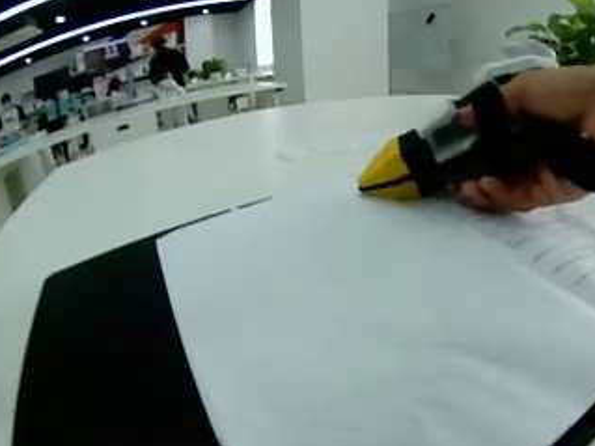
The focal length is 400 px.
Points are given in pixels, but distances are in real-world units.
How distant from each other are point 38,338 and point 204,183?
0.901 ft

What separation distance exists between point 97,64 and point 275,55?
2678 mm

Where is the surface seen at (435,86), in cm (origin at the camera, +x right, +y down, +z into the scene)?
(116.9, -127.6, 325.0)

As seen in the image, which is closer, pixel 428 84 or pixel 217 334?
pixel 217 334

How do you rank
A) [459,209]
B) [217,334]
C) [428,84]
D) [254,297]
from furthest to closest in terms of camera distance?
[428,84], [459,209], [254,297], [217,334]

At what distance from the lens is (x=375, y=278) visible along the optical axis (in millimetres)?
217

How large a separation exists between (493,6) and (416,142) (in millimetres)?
3091

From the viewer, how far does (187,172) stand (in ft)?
1.707

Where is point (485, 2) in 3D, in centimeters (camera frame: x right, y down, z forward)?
(135.5, -185.4, 252.9)

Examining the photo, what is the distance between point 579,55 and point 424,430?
0.901 m

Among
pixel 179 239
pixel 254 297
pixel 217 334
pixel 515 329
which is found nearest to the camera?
pixel 515 329

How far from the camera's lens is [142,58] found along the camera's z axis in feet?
14.752

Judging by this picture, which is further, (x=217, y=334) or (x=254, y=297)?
(x=254, y=297)

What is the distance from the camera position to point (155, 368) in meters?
0.179

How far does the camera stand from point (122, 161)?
715 millimetres

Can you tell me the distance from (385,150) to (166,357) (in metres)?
0.217

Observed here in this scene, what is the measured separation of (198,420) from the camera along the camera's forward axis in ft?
0.478

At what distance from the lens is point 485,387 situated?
0.440ft

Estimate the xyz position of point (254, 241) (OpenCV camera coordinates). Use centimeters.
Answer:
(-3.1, 1.3, 28.6)

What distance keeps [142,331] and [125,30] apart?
7.096 metres

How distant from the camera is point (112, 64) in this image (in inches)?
170.31

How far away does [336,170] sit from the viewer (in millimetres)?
438

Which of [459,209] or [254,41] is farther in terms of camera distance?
[254,41]
